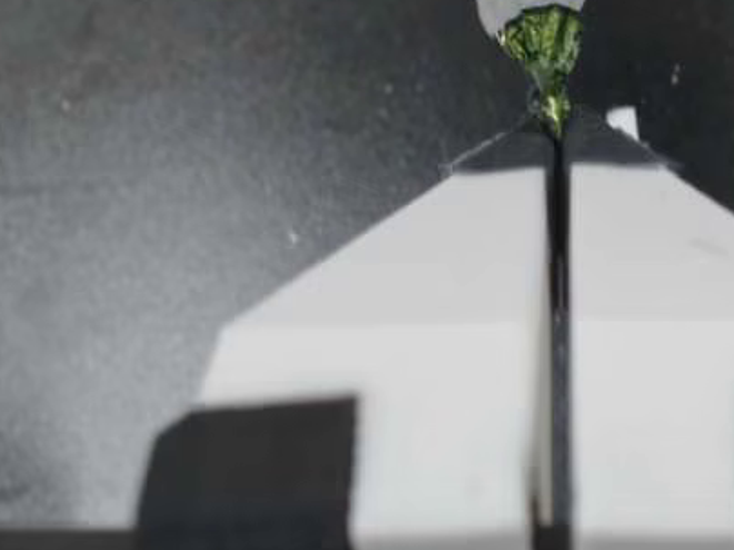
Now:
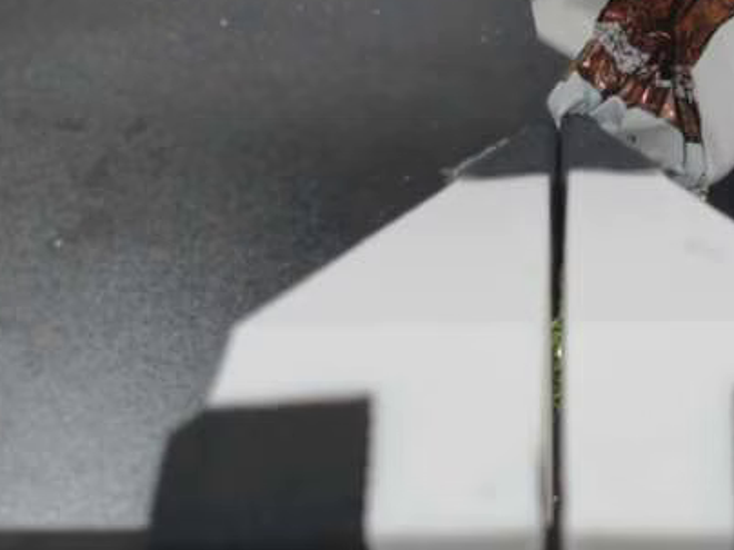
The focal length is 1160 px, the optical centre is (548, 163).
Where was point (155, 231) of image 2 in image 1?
[152, 76]
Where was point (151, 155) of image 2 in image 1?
[132, 1]
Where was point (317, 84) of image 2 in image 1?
out of view
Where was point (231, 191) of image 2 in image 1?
[215, 23]
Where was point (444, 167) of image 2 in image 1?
out of view
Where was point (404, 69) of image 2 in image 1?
out of view
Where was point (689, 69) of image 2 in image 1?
moved
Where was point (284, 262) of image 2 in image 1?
[279, 84]
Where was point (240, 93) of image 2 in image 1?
out of view
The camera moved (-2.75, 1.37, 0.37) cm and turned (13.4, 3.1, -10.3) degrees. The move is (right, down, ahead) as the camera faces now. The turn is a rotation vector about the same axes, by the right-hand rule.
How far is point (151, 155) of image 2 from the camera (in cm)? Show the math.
Same point in image 1: (132, 1)
Lens distortion: small
Without the rotation = (132, 1) rotated by (-13.4, -3.1, 10.3) degrees = (77, 194)
Parallax in x = 77 - 151 = -74 px
Pixels from centre = 77 - 548 = -471 px
Depth = (focal length * move right - pixels from centre * move ahead) / parallax = (1160 * (-2.75) - (-471) * 0.37) / (-74) = (-3190 - (-174.27)) / (-74) = -3015.73 / (-74) = 40.8 cm
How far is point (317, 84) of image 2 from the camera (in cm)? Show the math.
Same point in image 1: out of view, so can't triangulate
Depth ~ 43.6 cm
